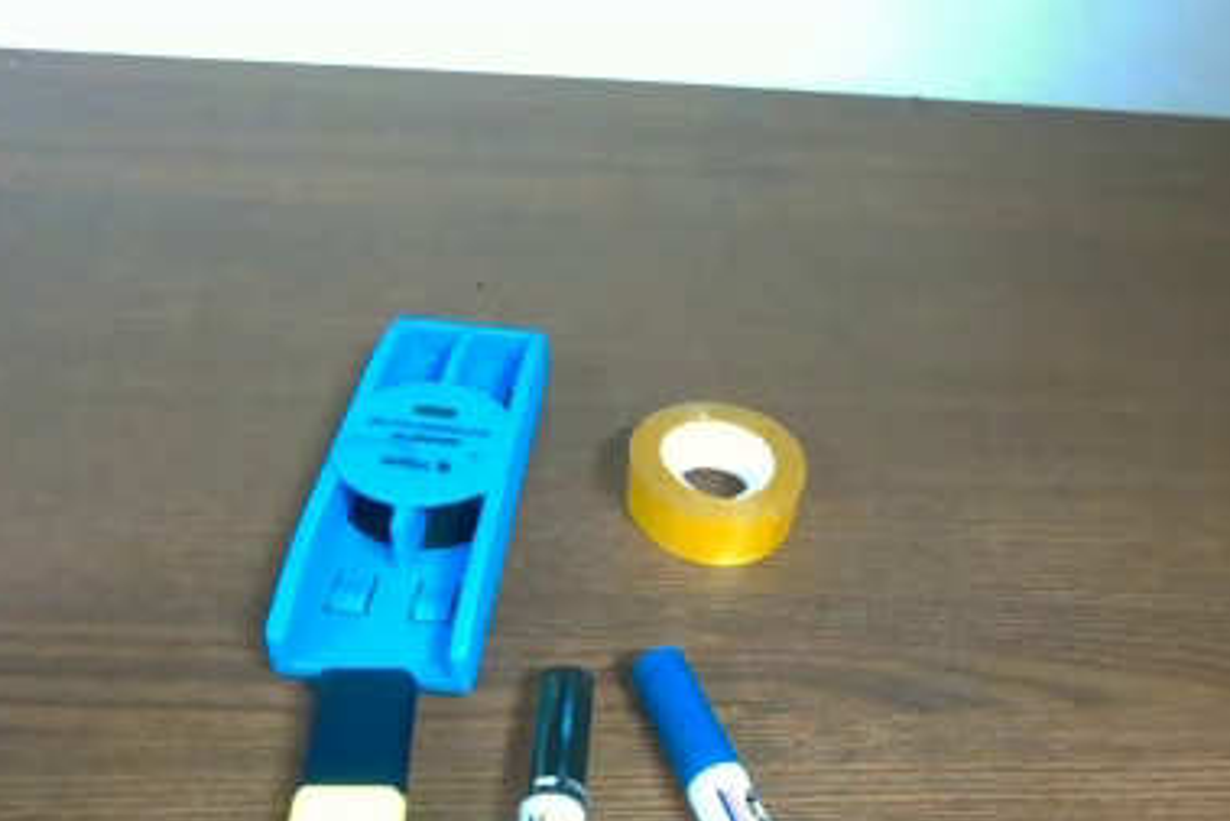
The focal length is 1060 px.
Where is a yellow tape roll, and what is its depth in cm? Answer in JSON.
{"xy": [728, 446], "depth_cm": 33.5}
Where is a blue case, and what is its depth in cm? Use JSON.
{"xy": [387, 585], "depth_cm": 28.8}
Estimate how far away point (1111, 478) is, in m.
0.37
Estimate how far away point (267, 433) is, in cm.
34.1
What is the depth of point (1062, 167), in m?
0.55
